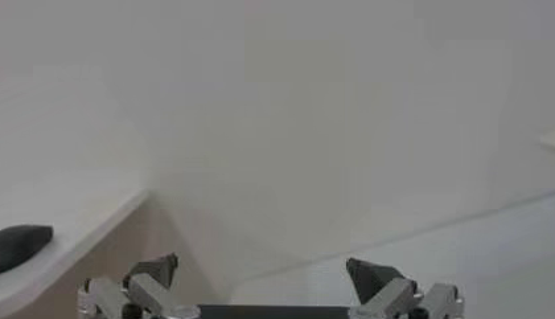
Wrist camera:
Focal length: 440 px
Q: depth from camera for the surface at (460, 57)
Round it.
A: Close to 0.61 m.
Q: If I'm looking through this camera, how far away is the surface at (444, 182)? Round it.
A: Around 0.65 m.
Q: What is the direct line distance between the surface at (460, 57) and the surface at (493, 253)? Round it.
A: They're about 0.26 m apart.
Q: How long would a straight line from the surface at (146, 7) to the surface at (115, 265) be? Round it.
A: Looks like 0.43 m.
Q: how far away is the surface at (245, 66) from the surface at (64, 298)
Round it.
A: That's roughly 0.52 m.
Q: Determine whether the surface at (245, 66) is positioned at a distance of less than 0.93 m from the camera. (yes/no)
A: yes
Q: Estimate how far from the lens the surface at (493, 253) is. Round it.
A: Roughly 0.56 m from the viewpoint.
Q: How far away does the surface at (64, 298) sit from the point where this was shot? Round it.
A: The surface at (64, 298) sits about 0.75 m away.
